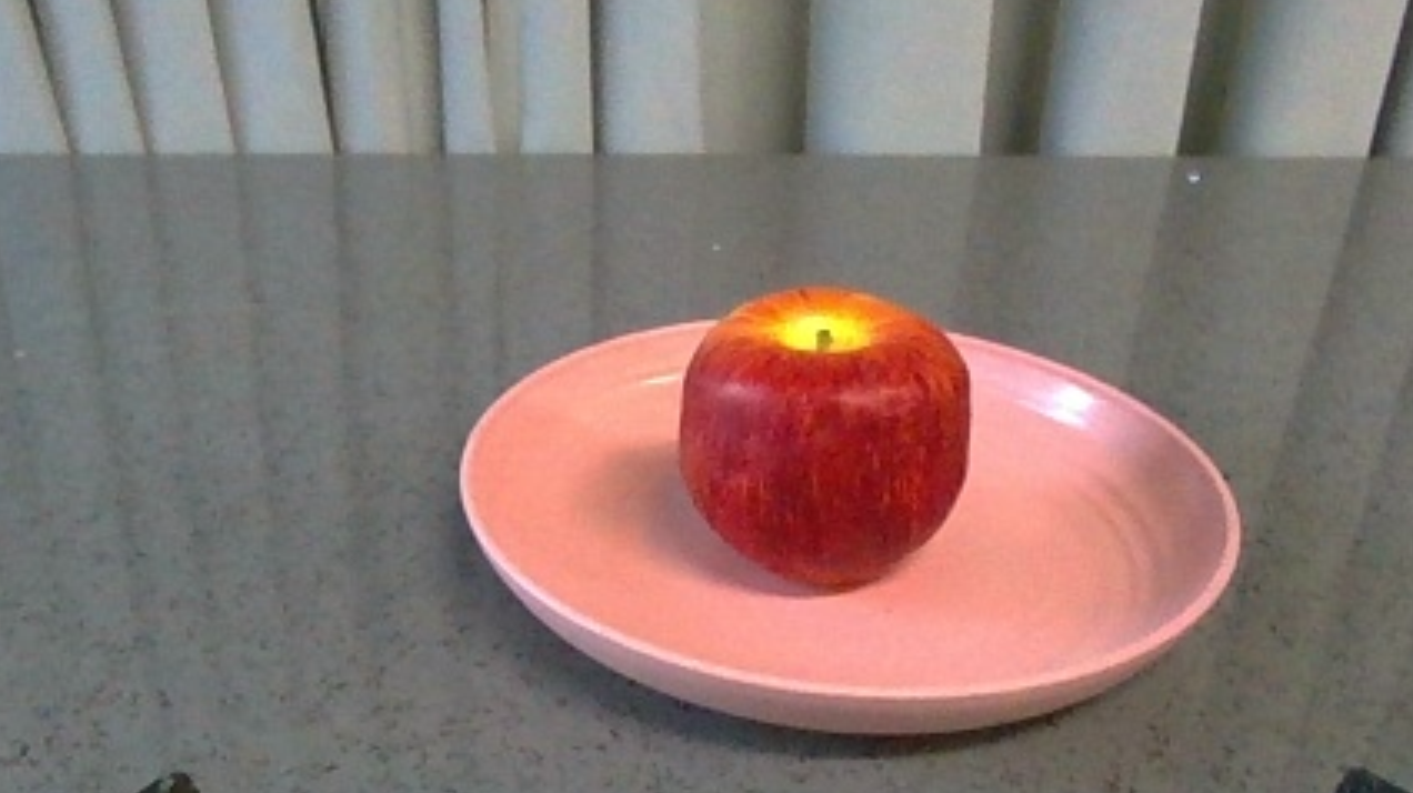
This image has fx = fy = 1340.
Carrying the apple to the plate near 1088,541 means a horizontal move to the right in the frame.
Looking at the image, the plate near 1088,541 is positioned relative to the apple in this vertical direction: down.
